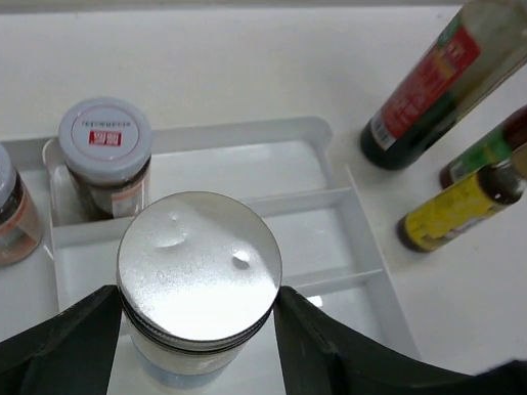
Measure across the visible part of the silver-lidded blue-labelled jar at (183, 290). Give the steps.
Real size: about 5.5 cm
Opposite edges: (123, 306), (280, 267)
Size in the image = sqrt((280 - 123)^2 + (306 - 267)^2) = 162 px
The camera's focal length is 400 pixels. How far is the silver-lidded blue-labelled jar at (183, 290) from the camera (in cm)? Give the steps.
Depth = focal length * real size / size in the image = 400 * 5.5 / 162 = 13.6 cm
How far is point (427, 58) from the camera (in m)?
0.329
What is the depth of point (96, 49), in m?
0.417
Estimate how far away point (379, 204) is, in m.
0.404
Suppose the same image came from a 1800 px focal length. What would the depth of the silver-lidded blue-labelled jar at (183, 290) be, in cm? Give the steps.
Depth = focal length * real size / size in the image = 1800 * 5.5 / 162 = 61.1 cm
